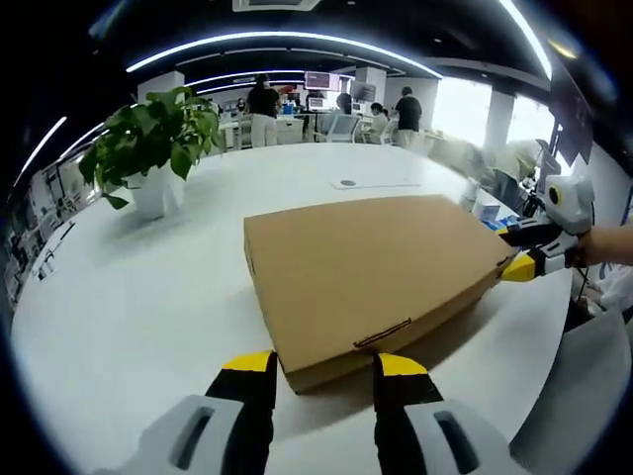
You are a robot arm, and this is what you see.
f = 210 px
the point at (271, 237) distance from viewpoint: 17 cm.
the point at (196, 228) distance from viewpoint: 34 cm.
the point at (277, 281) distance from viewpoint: 13 cm.
